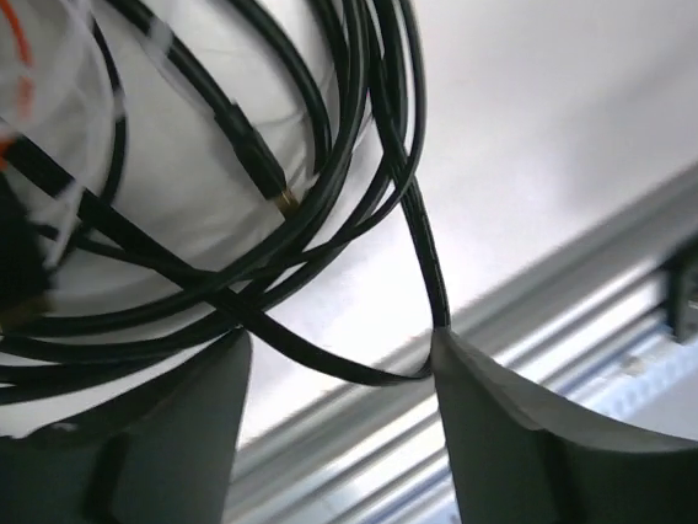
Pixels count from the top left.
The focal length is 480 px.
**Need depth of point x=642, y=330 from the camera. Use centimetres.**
28.7 cm.

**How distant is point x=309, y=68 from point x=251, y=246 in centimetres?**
5.9 cm.

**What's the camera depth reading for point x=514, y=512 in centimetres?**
7.3 cm.

